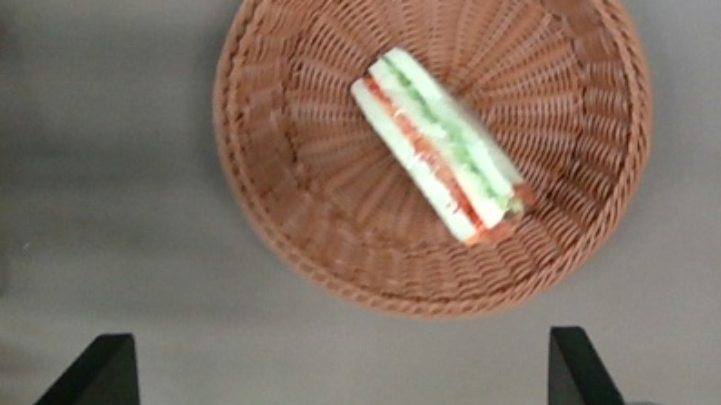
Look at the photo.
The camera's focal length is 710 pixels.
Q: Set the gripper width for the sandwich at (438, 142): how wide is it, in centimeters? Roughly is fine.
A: ~5 cm
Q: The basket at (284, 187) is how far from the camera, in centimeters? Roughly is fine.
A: ~52 cm
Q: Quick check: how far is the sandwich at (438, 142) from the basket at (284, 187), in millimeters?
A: ~141 mm
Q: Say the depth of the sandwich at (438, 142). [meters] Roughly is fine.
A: ~0.44 m
